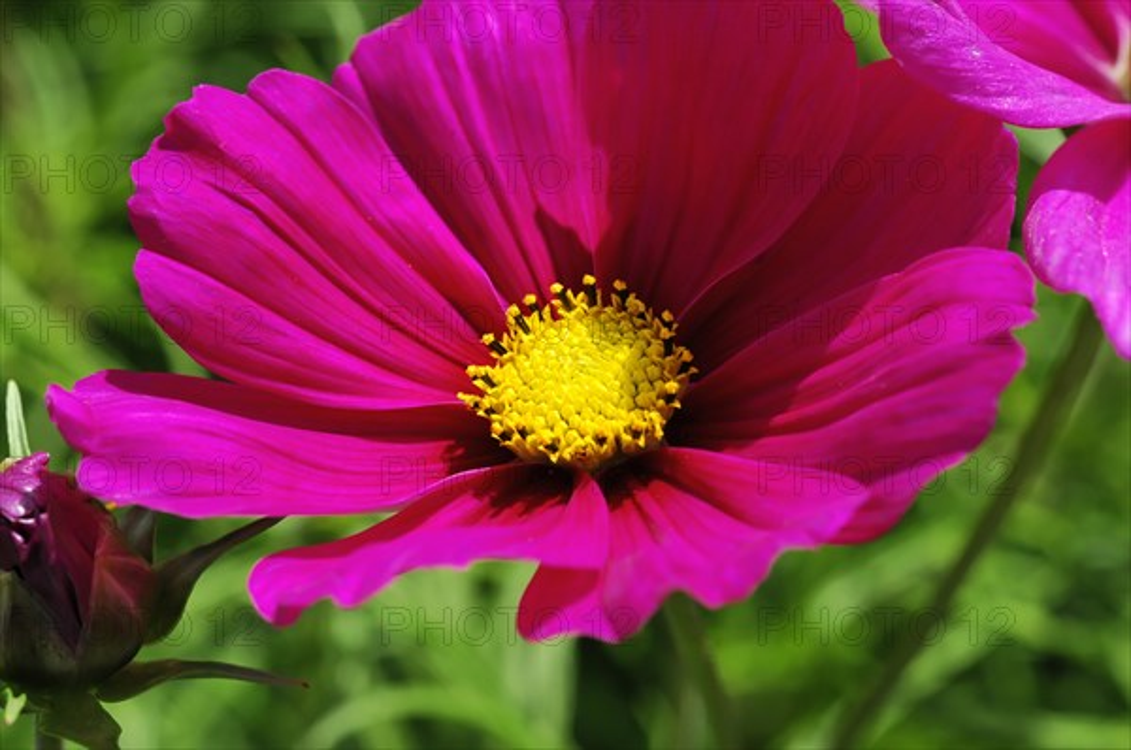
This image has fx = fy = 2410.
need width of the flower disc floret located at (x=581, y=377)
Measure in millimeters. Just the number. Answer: 17
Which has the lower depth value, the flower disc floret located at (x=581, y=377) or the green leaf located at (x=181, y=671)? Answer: green leaf
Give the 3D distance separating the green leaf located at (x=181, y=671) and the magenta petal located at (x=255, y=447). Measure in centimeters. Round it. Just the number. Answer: 2
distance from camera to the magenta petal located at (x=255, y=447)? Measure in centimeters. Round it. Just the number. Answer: 16
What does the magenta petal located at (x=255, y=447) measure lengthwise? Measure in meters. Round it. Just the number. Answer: 0.03
